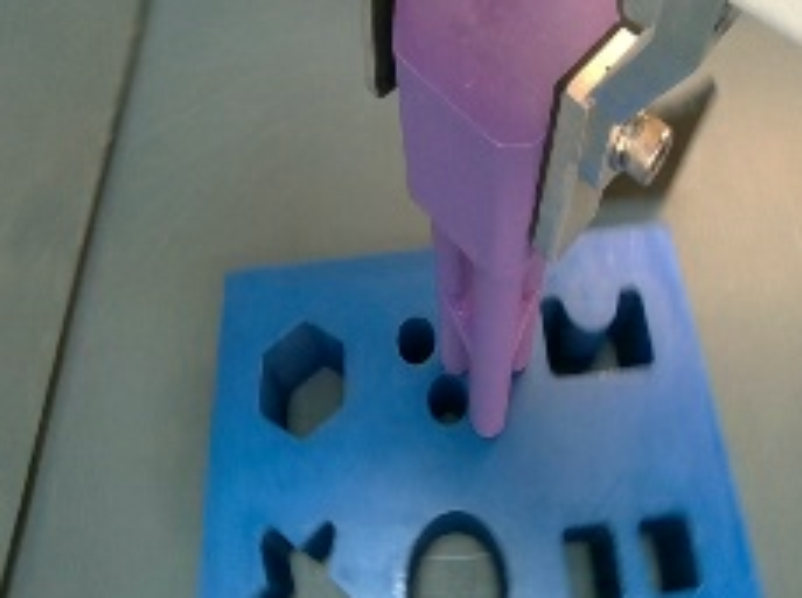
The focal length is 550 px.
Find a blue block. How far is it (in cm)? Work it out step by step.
Location: (628, 463)
Edges: (211, 459), (723, 459)
Size in the image = 723 − 211 = 512 px
Physical size ≈ 22.3 cm
Depth = focal length × physical size ÷ size in the image = 550 × 22.3 ÷ 512 = 24.0 cm
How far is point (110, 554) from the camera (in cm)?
27.3
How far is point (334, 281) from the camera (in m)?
0.271
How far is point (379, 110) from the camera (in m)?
0.372
